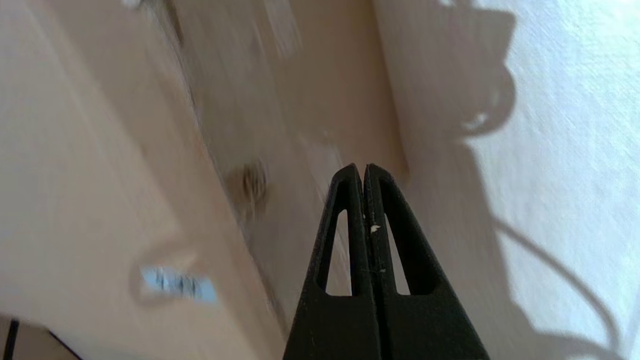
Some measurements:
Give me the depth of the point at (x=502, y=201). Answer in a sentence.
From the viewpoint of this photo, the point at (x=502, y=201) is 247 millimeters away.
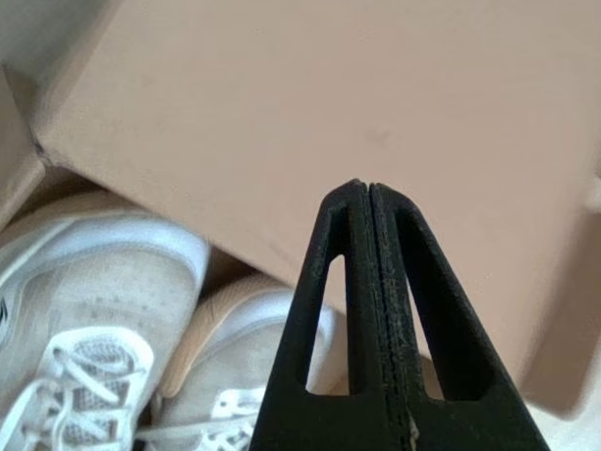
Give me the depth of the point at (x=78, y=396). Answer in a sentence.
From the viewpoint of this photo, the point at (x=78, y=396) is 330 millimeters away.
